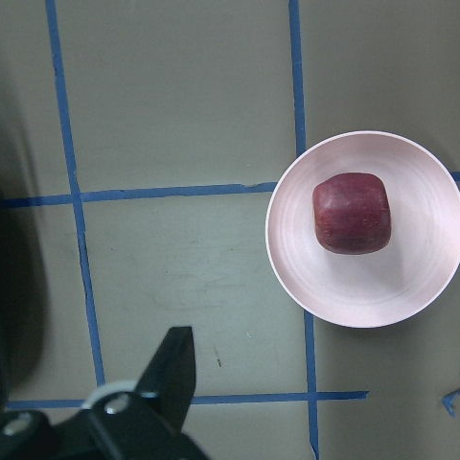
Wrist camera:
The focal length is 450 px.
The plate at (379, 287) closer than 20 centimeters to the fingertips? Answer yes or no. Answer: No.
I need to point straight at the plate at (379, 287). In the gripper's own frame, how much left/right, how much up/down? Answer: Right: 7.0 centimeters, down: 8.7 centimeters.
